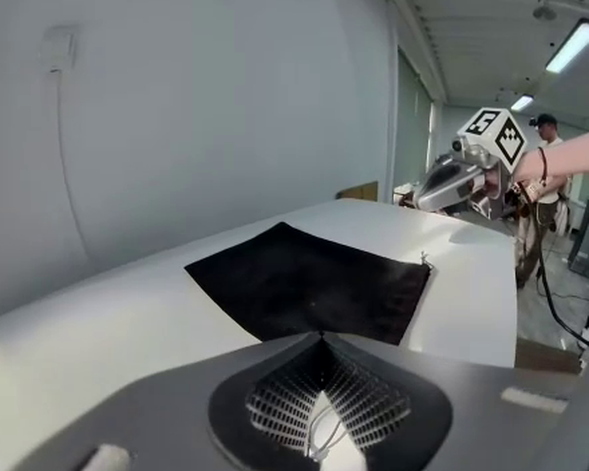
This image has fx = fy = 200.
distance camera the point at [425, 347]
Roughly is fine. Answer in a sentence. It's 18 cm away.
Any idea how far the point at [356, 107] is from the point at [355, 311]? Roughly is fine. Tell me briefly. roughly 120 cm
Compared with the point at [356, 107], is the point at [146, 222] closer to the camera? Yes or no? Yes
